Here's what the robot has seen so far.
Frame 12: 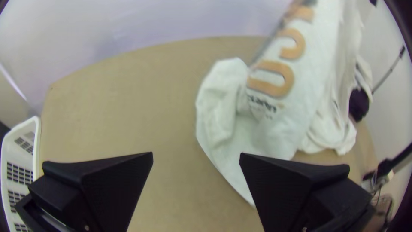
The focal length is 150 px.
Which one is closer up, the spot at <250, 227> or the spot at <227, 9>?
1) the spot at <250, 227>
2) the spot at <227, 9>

1) the spot at <250, 227>

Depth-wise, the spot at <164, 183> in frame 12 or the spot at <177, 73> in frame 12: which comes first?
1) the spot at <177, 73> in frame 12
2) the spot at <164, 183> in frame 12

2) the spot at <164, 183> in frame 12

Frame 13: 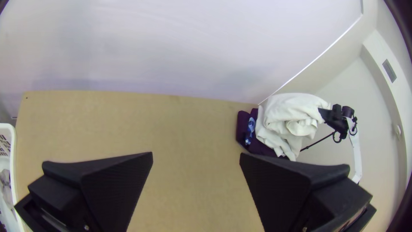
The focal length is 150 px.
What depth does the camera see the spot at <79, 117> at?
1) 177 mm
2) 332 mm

2) 332 mm

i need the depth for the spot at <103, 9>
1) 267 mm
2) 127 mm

1) 267 mm

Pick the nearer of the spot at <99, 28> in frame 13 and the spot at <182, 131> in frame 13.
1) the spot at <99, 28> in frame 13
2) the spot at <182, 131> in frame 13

1) the spot at <99, 28> in frame 13

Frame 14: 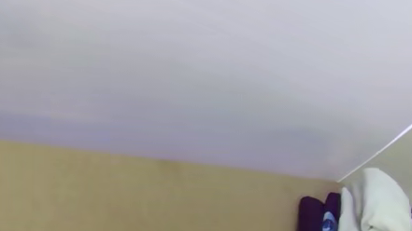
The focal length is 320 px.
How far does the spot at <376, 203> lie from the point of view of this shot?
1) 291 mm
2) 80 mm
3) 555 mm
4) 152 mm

3) 555 mm

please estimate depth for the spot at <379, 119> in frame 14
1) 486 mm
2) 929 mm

2) 929 mm

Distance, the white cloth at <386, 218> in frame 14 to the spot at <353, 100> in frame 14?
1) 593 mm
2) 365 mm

2) 365 mm

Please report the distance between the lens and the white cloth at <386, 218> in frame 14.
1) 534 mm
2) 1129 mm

1) 534 mm

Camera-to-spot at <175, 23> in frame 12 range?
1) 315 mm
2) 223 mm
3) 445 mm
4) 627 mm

3) 445 mm

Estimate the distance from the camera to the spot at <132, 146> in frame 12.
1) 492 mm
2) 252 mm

2) 252 mm

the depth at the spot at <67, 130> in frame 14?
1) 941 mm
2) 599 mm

2) 599 mm

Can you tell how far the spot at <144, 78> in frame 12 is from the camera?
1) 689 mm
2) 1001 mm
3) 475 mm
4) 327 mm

4) 327 mm

